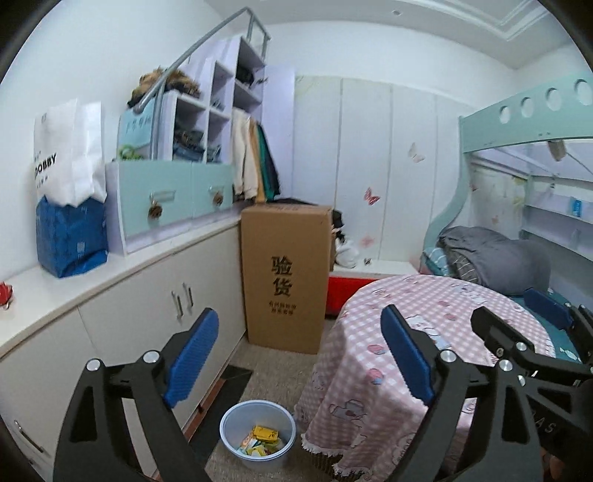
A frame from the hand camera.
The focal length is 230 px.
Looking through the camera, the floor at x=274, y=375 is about 109.0cm away.
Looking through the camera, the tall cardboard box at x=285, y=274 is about 115.4cm away.
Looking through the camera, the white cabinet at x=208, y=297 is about 89.4cm away.
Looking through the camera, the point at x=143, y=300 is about 52.3cm away.
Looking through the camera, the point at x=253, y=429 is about 67.1cm away.
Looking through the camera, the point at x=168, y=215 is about 74.3cm away.
